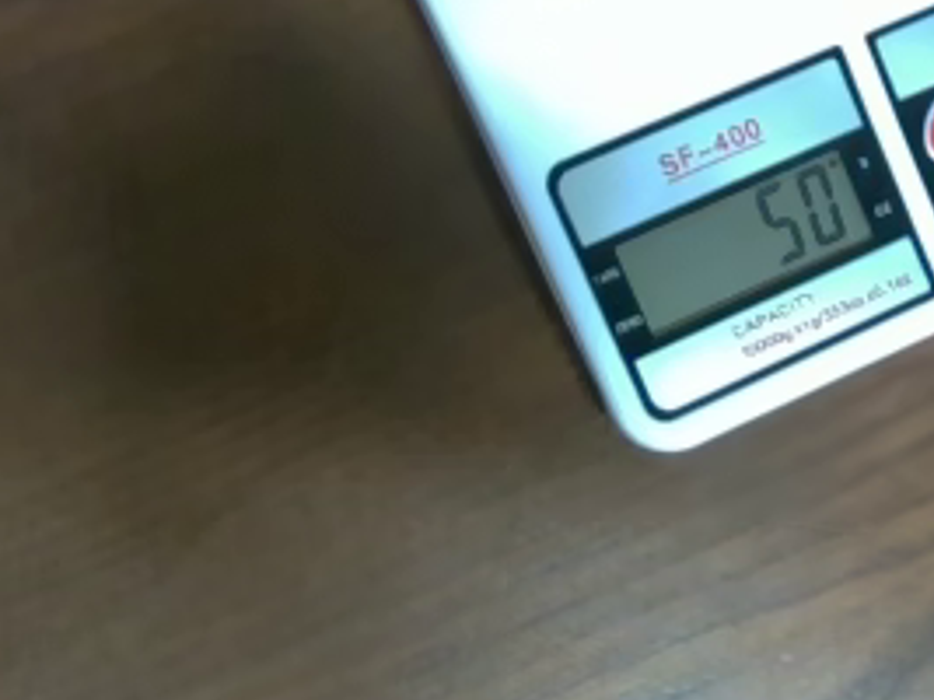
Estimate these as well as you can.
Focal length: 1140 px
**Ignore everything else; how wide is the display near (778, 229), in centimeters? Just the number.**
1.9

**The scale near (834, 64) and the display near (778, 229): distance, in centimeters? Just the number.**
3.6

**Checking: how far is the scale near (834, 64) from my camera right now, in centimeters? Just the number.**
23.2

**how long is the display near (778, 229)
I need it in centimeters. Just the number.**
5.0

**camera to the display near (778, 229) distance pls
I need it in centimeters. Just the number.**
23.1

